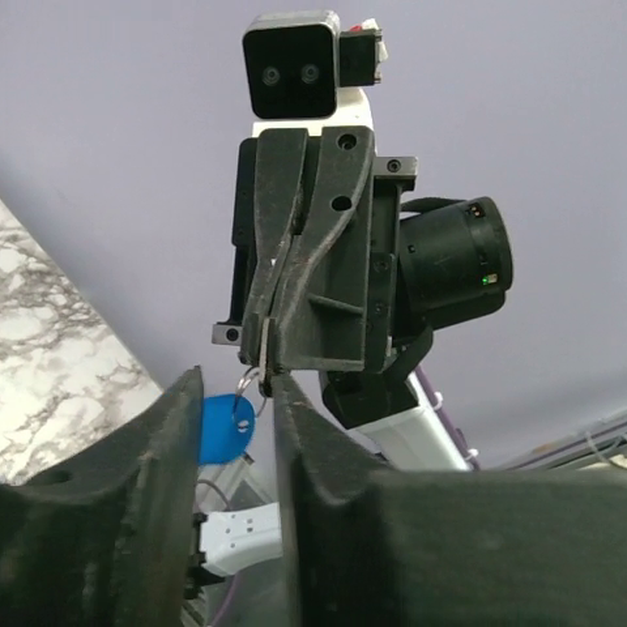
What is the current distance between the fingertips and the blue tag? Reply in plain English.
My estimate: 1.5 centimeters.

